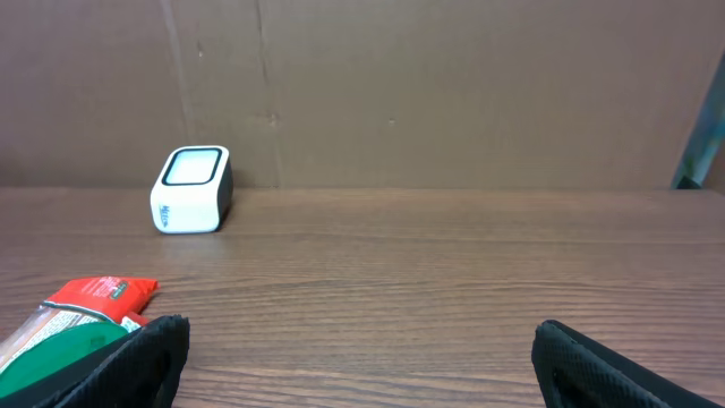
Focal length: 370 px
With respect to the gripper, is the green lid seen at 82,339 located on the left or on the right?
Confirmed: left.
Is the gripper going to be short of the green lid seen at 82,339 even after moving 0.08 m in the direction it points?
yep
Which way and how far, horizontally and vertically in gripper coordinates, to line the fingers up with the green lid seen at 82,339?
Shift 0.174 m left and 0.102 m down.
